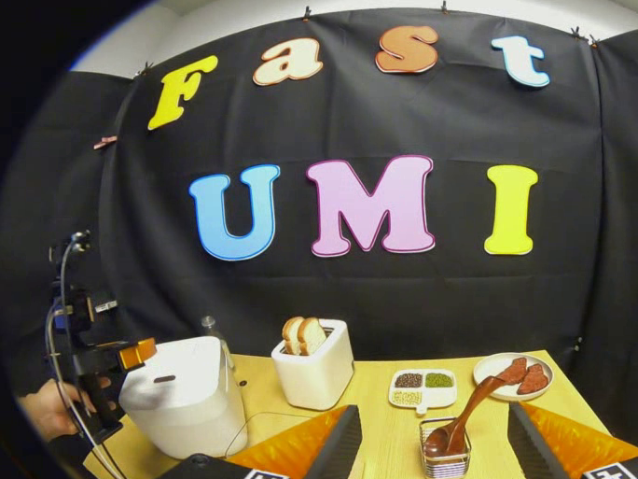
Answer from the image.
Q: What depth would a depth sensor at the camera report for the white toaster at (x=314, y=367)? Round it.
A: 57 centimeters
Q: Distance of the brown wooden spoon at (x=464, y=416) from the lens? Round it.
A: 34 centimeters
Q: How far is pixel (x=629, y=103) away from the white toaster at (x=314, y=367)? Round it.
A: 132 centimeters
Q: Give the depth of pixel (x=428, y=198) relative to the camera. Round it.
A: 81 centimeters
Q: Give the depth of pixel (x=432, y=179) relative to the camera. Round it.
A: 81 centimeters
